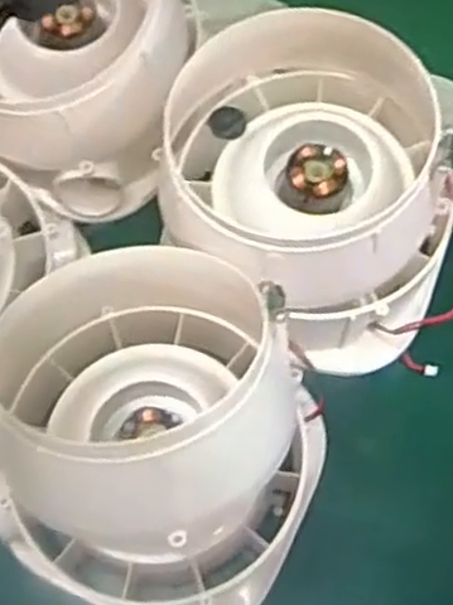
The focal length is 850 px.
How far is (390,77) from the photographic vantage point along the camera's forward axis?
1.376 feet

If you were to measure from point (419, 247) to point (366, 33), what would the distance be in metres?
0.10

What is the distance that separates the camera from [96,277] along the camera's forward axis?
37.6 centimetres

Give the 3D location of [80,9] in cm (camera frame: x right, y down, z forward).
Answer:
(-7.1, -14.2, 42.0)

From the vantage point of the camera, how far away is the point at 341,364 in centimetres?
41.7

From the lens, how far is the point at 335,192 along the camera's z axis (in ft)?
1.27

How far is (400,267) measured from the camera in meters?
0.39

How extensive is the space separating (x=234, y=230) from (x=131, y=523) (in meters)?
0.13

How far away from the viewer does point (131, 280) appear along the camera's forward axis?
381mm

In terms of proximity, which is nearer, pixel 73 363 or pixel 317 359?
pixel 73 363

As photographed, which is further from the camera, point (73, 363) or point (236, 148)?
point (236, 148)

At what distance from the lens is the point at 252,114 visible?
1.382ft

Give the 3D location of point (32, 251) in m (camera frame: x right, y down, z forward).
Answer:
(-0.091, -0.024, 0.396)

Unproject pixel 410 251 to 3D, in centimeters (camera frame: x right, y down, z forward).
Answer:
(8.2, -2.3, 38.6)

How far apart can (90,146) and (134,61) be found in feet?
0.15

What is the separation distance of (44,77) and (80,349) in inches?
5.54

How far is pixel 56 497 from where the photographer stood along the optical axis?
318mm

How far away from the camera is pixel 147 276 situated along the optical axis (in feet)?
1.25

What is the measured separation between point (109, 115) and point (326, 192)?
104 millimetres

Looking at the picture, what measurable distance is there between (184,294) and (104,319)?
0.127 feet
